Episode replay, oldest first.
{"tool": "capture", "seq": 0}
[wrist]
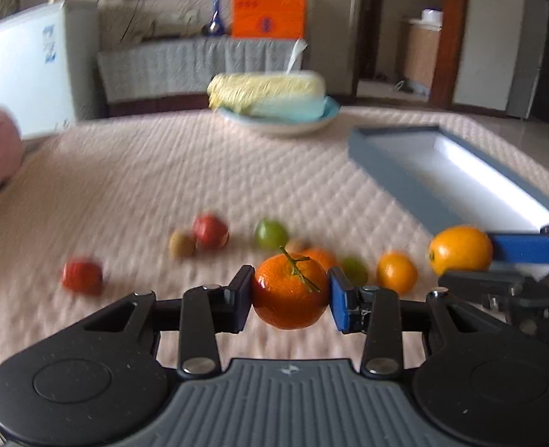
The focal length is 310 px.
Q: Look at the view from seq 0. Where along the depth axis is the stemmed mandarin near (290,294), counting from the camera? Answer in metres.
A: Its depth is about 0.13 m.
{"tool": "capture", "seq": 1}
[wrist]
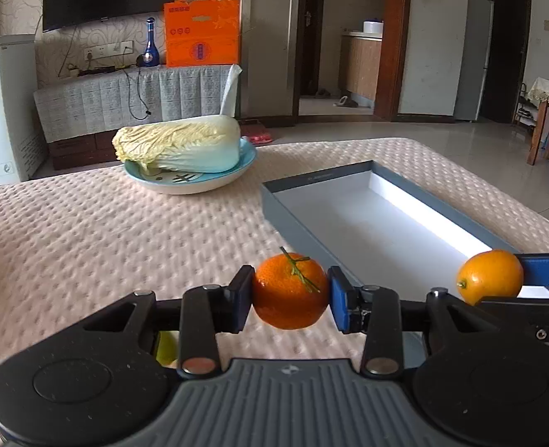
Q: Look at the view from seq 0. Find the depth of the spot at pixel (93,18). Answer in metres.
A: Around 1.41 m.
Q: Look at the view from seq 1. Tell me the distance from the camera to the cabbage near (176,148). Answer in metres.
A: Looks like 0.41 m.
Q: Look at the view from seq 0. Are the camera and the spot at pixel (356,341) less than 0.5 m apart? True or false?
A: True.
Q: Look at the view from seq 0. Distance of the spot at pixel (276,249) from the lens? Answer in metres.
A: 0.26 m from the camera.
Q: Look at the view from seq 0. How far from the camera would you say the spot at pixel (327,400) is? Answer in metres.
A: 0.05 m, roughly.
